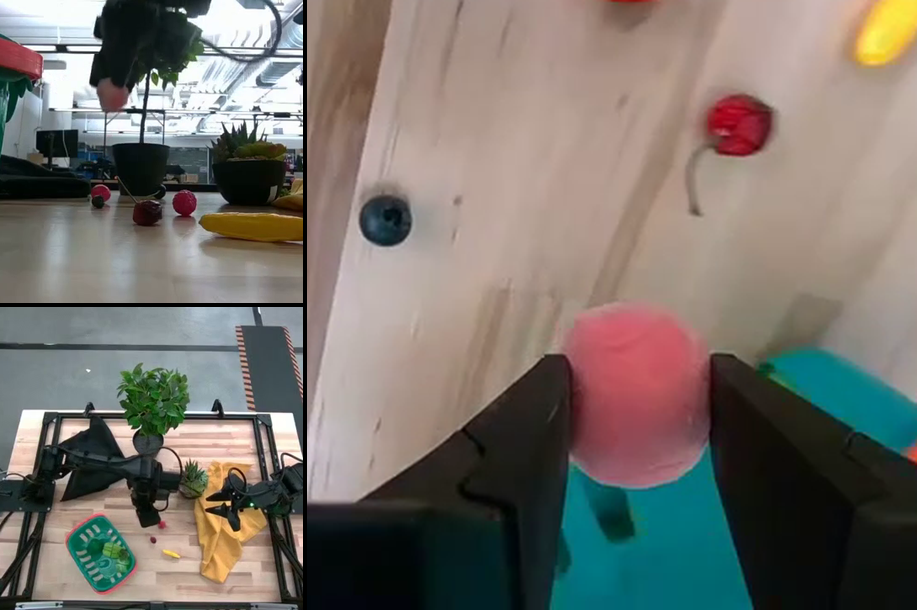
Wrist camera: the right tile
Depth comparison between the pink ball at column 635, row 399 and the dark blueberry at column 387, row 221: which is farther? That's the dark blueberry.
What's the distance between the cherry at column 737, row 120 and the pink ball at column 635, row 399? No need to be exact. About 13cm, straight-line.
